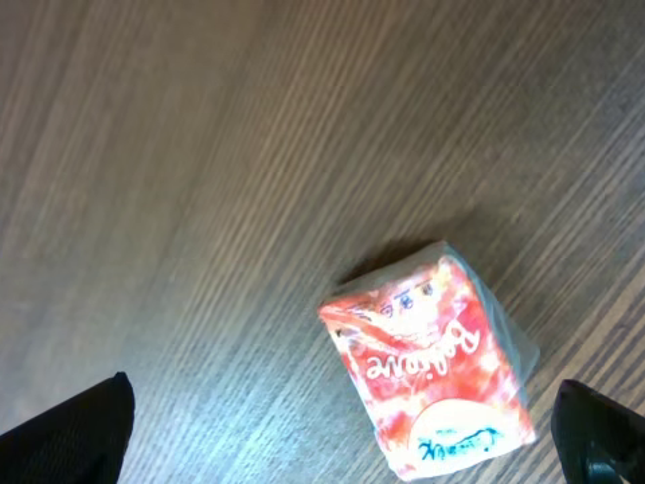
| sensor-to-point (54, 348) distance | 0.237 meters. |
| farthest of point (122, 237) and point (427, 211) | Point (122, 237). |
| point (636, 285) z distance from camera | 0.145 meters. |
| more distant of point (186, 408) / point (325, 342) | Point (186, 408). |
| camera range to point (528, 379) | 0.161 meters. |
| point (186, 408) / point (325, 342) distance | 0.083 meters. |
| 3D distance between point (427, 211) and point (122, 237) | 0.144 meters. |
